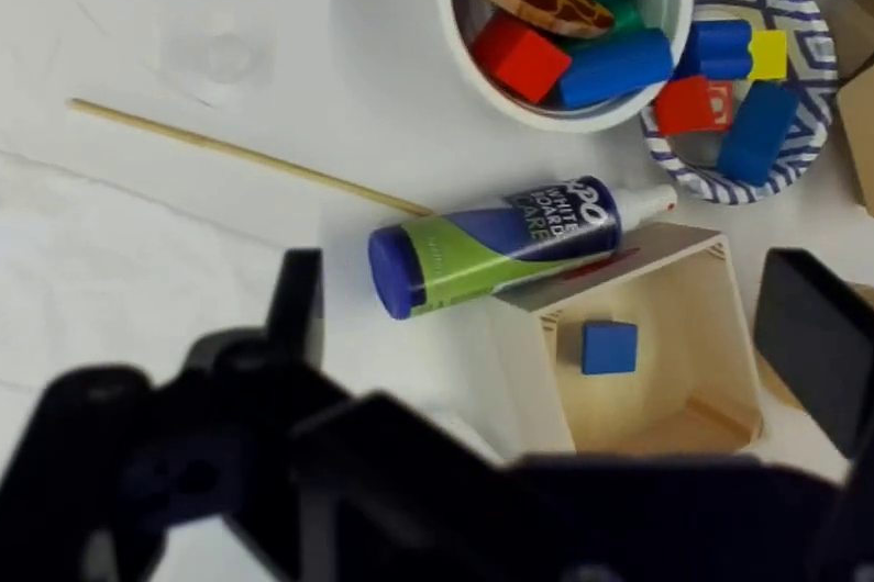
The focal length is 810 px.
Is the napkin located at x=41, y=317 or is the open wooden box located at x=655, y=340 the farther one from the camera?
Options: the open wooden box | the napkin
the open wooden box
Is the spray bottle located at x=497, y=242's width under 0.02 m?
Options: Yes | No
No
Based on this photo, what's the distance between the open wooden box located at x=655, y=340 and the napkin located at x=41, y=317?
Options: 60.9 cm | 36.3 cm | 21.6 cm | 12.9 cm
36.3 cm
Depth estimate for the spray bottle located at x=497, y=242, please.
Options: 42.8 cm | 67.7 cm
42.8 cm
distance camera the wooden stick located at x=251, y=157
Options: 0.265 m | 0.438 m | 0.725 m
0.438 m
